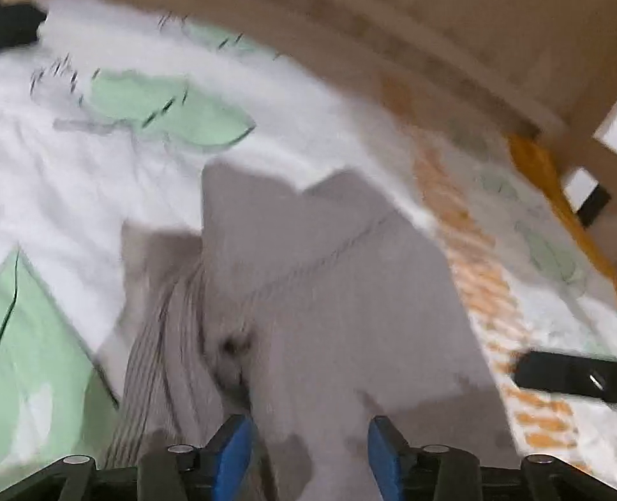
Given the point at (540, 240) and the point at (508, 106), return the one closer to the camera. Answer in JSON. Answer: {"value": "point at (540, 240)"}
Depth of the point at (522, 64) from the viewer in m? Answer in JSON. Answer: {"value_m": 1.28}
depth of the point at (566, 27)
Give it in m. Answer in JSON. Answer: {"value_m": 1.21}
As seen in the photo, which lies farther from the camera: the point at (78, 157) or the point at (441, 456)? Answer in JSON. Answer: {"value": "point at (78, 157)"}
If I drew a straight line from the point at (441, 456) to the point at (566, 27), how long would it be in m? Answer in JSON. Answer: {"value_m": 1.55}
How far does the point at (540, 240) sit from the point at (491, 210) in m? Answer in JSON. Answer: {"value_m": 0.11}
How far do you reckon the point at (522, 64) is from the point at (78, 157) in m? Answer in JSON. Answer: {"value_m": 1.35}
